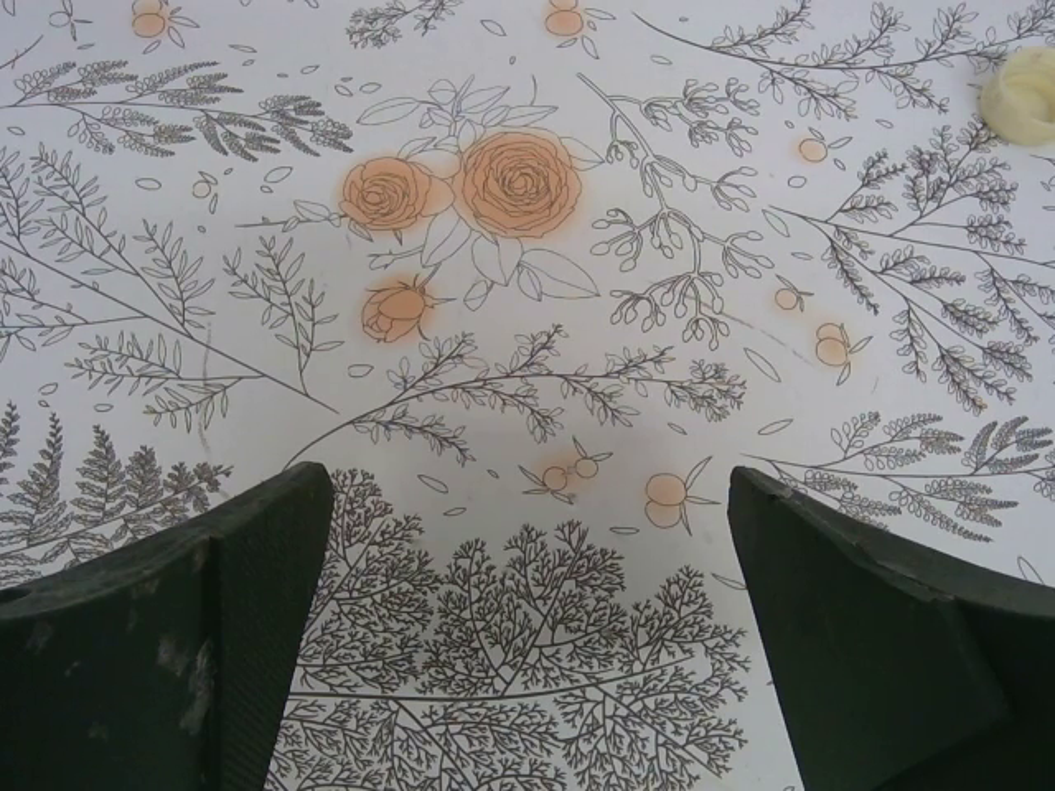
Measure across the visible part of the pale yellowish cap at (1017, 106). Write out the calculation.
True size ≈ 2.9 cm
Edge pixels: (1017, 53), (1017, 144)
Apparent size = 144 − 53 = 91 px
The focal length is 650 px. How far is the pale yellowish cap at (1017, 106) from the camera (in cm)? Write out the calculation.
Distance = focal length × true size ÷ apparent size = 650 × 2.9 ÷ 91 = 20.7 cm
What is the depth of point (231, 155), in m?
0.203
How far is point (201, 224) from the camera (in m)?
0.196
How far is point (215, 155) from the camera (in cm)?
20.2
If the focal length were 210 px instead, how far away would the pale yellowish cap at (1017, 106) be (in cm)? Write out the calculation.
Distance = focal length × true size ÷ apparent size = 210 × 2.9 ÷ 91 = 6.7 cm
